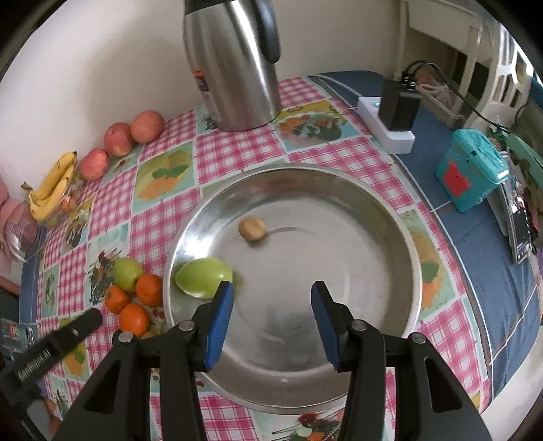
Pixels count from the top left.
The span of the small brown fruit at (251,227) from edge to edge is 2.8 cm.
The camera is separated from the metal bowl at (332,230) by 20.9 cm.
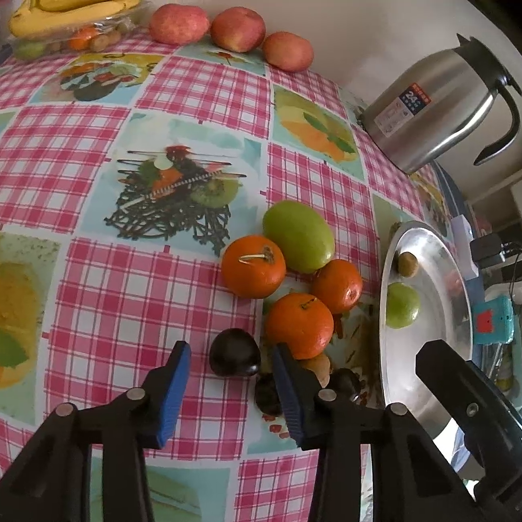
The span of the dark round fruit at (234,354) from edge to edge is 2.7 cm.
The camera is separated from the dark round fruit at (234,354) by 12.5 cm.
